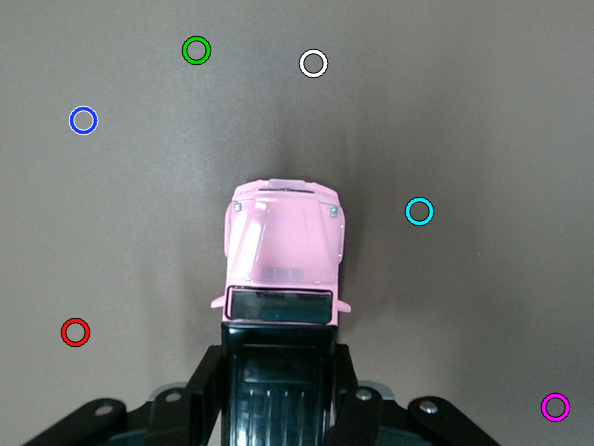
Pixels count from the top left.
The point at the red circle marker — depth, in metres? About 0.177 m
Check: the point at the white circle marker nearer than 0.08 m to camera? No
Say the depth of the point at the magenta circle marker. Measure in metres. About 0.191 m
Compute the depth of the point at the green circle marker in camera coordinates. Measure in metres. About 0.157 m
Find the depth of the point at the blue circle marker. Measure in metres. About 0.160 m
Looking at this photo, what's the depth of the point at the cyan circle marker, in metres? About 0.171 m
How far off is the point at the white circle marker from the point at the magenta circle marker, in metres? About 0.216 m
